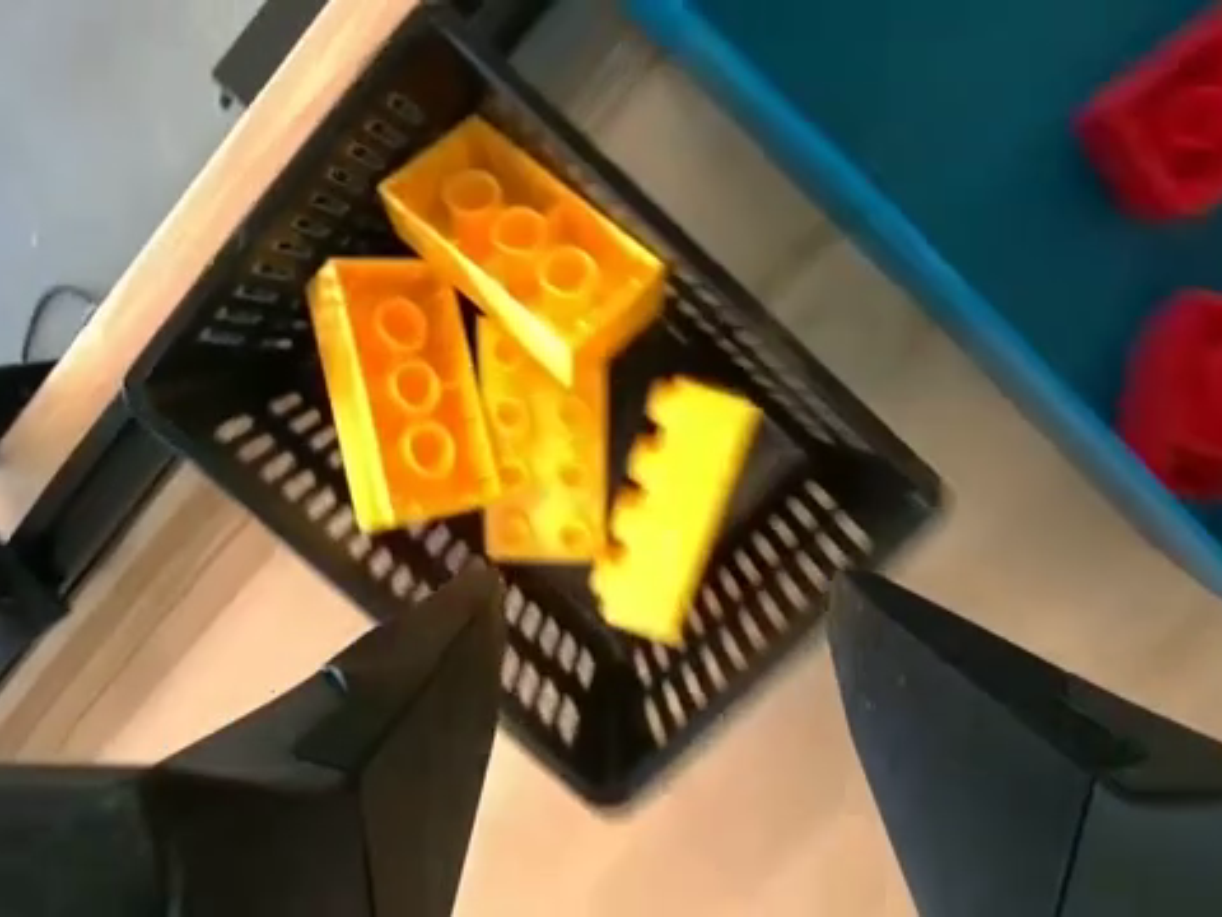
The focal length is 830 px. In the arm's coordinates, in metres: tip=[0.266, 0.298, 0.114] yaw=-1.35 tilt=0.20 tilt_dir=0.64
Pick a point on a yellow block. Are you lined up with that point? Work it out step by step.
Yellow block: at (688, 457)
Where the gripper would land: (681, 478)
Error right in the image ≈ 0.002 m
Error up in the image ≈ 0.006 m
Image right, in the arm's axes = (cos(yaw), sin(yaw)) = (cos(-1.35), sin(-1.35)) = (0.219, -0.976)
Image up, in the arm's axes = (-sin(yaw), cos(yaw)) = (0.976, 0.219)
Move = error right · image right + error up · image up = 0.002 · (0.219, -0.976) + 0.006 · (0.976, 0.219) = (0.006, -0.001) m
New position = tip + move = (0.266, 0.298) + (0.006, -0.001) = (0.272, 0.297) m
Length of the move = √(0.006² + (-0.001)²) = 0.006 m
Lined up (within 0.02 m)? 0.006 < 0.02, so yes
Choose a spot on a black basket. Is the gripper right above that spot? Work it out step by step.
Black basket: at (614, 699)
Where the gripper would land: (681, 478)
Error right in the image ≈ -0.017 m
Error up in the image ≈ -0.064 m
Image right, in the arm's axes = (cos(yaw), sin(yaw)) = (cos(-1.35), sin(-1.35)) = (0.219, -0.976)
Image up, in the arm's axes = (-sin(yaw), cos(yaw)) = (0.976, 0.219)
Move = error right · image right + error up · image up = -0.017 · (0.219, -0.976) + (-0.064) · (0.976, 0.219) = (-0.066, 0.003) m
New position = tip + move = (0.266, 0.298) + (-0.066, 0.003) = (0.200, 0.301) m
Length of the move = √((-0.066)² + 0.003²) = 0.066 m
Lined up (within 0.02 m)? 0.066 ≥ 0.02, so no
